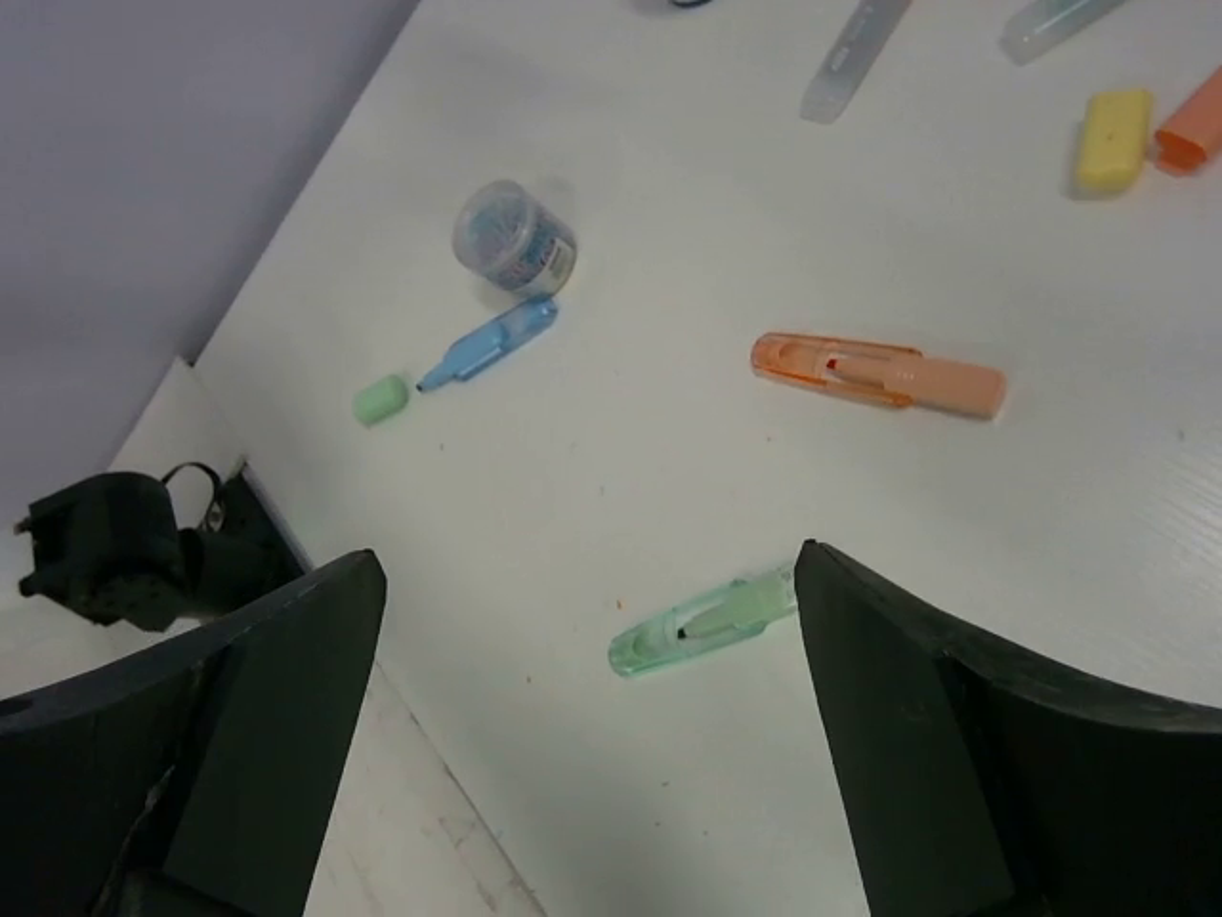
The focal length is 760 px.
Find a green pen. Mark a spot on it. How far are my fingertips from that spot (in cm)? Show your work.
Where the fingertips would meet: pixel (588, 562), depth ≈ 14.9 cm
Green pen: pixel (728, 616), depth ≈ 36.2 cm
Ahead = object depth - fingertip depth = 36.2 - 14.9 = 21.3 cm
Right of the fingertips ≈ 6.0 cm
Down from the fingertips ≈ 5.4 cm
Distance = √(ahead² + right² + down²) = √(21.3² + 6.0² + 5.4²) = 22.8 cm
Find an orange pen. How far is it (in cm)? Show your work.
Location: (884, 373)
Edge pixels: (752, 352), (1004, 394)
Apparent span = √((1004 - 752)² + (394 - 352)²) = 255 px
Physical span ≈ 12.0 cm
Distance from the camera = focal length × physical span / apparent span = 760 × 12.0 / 255 = 35.8 cm
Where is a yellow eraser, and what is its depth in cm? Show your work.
Location: (1110, 153)
Edge pixels: (1105, 193), (1121, 93)
Apparent span = √((1121 - 1105)² + (193 - 93)²) = 101 px
Physical span ≈ 4.2 cm
Distance from the camera = focal length × physical span / apparent span = 760 × 4.2 / 101 = 31.6 cm
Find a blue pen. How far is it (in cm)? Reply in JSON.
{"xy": [527, 319], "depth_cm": 47.5}
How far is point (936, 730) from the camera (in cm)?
8.5
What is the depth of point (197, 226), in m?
0.664
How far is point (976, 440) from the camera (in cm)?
32.3
